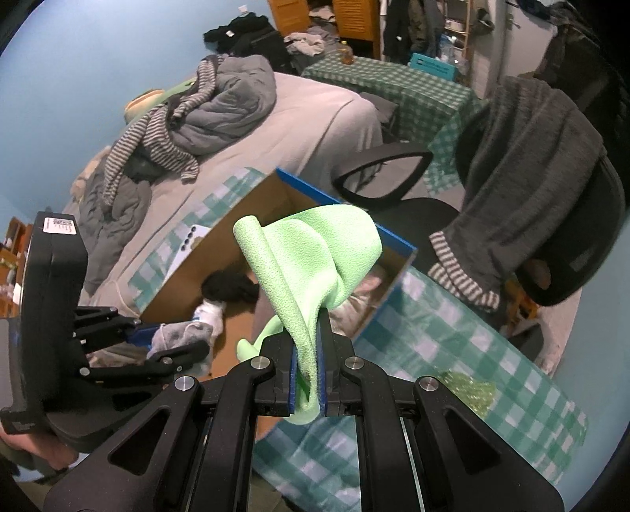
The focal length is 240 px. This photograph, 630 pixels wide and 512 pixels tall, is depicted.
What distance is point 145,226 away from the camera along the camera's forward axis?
0.901 metres

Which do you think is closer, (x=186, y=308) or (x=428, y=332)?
(x=428, y=332)

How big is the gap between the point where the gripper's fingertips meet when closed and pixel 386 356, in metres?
0.224

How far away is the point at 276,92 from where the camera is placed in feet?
3.579

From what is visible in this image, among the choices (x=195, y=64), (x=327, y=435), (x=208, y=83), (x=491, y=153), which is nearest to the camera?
(x=327, y=435)

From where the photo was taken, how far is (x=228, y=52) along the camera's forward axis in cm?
132.8

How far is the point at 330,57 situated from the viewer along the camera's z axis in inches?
57.49

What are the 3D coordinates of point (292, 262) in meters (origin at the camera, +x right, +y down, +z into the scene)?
(-0.006, 0.004, 0.126)

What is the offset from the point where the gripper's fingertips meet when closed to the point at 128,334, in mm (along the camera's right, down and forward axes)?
(-136, 25, 14)

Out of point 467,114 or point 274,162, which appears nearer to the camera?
point 274,162

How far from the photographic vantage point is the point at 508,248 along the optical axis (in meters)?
0.412

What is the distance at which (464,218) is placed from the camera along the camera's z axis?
53.2 cm

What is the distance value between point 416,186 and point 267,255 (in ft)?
4.437

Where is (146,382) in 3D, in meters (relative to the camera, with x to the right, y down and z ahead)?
(-0.097, 0.078, 0.110)

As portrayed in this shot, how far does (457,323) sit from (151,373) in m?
0.359

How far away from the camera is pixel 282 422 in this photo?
28.2 cm

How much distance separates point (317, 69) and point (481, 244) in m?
1.627

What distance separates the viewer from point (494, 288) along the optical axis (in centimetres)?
45.3

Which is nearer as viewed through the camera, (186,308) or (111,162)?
(186,308)

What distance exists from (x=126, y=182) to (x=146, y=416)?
3.828ft

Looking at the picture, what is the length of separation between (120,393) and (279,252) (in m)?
0.124

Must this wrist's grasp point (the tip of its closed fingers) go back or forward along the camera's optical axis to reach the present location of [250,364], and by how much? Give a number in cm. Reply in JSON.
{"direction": "back", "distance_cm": 5.0}

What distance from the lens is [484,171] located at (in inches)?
16.80

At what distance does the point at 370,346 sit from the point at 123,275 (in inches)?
38.77

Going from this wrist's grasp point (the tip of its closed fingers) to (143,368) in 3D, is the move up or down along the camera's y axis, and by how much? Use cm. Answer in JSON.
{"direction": "down", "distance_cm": 3.6}

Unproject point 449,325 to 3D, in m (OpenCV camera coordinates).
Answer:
(0.206, 0.101, 0.291)

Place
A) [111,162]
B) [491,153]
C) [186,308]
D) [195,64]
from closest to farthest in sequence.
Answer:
[186,308], [491,153], [111,162], [195,64]
